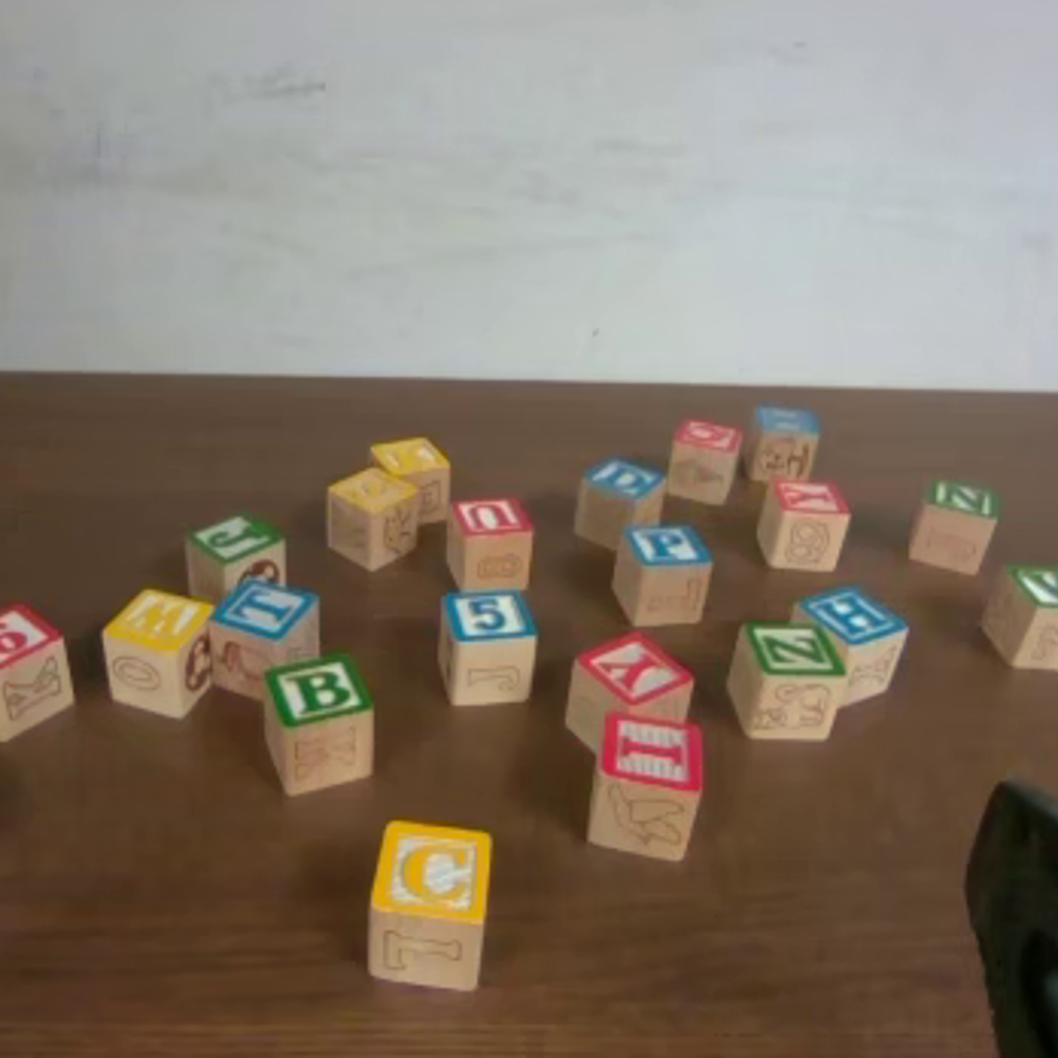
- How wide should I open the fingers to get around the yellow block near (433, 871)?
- around 30 millimetres
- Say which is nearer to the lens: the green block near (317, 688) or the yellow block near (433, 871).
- the yellow block
